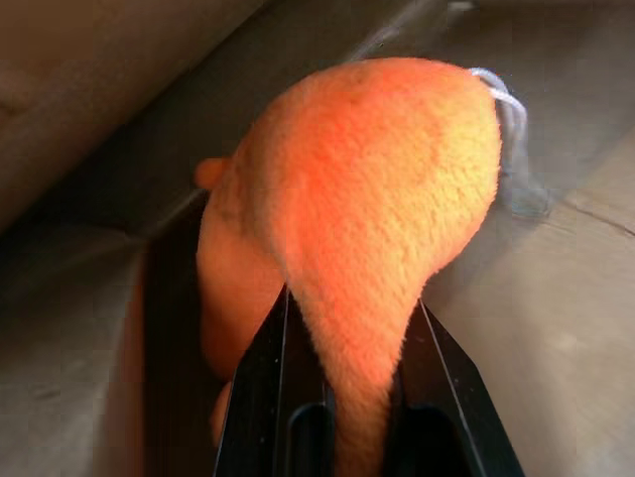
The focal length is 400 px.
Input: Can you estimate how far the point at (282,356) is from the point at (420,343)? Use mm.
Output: approximately 23 mm
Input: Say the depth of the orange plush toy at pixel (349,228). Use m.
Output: approximately 0.062 m
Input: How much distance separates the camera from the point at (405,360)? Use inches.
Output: approximately 2.5 in
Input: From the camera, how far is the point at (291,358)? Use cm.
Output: approximately 6.4 cm
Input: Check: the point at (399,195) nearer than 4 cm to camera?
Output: no
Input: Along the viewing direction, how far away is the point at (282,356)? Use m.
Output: approximately 0.064 m
